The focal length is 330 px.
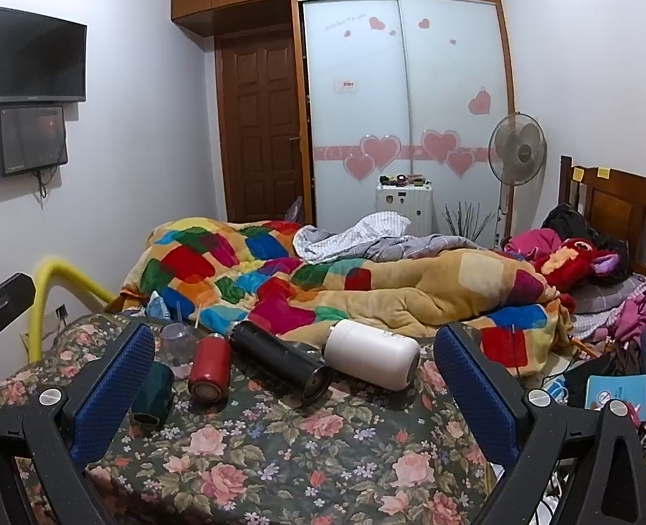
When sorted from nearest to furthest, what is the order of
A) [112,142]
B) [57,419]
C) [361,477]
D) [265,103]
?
[57,419], [361,477], [112,142], [265,103]

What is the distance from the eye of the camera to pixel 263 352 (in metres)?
0.492

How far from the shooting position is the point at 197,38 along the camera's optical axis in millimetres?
2349

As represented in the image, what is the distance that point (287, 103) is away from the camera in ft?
8.642

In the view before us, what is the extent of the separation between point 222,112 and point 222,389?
112.86 inches

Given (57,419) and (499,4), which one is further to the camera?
(499,4)

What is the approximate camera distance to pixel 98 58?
126.2cm

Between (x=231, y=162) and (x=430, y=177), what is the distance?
1791mm

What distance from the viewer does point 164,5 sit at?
174.6 centimetres

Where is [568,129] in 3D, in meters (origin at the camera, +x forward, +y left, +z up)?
(1.275, -1.300, 0.637)

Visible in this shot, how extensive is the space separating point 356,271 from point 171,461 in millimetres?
734

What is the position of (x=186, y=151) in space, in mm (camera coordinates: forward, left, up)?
(2416, 1095, 884)

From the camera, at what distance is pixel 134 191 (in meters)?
1.801

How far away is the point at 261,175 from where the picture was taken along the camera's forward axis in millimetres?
2909

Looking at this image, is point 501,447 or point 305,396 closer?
point 501,447

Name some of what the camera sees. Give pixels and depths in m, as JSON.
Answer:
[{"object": "white flask", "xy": [370, 352], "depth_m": 0.457}]

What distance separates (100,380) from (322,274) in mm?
933

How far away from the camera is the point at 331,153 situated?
7.265ft
